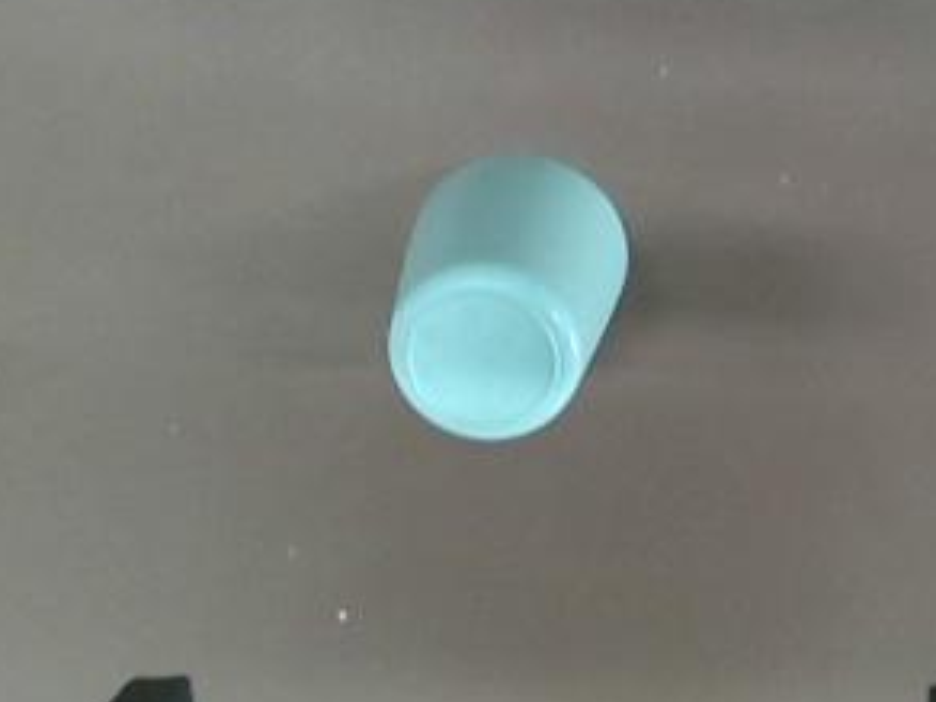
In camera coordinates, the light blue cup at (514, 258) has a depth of 36.0 centimeters.
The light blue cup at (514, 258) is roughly 6.2 centimeters across.
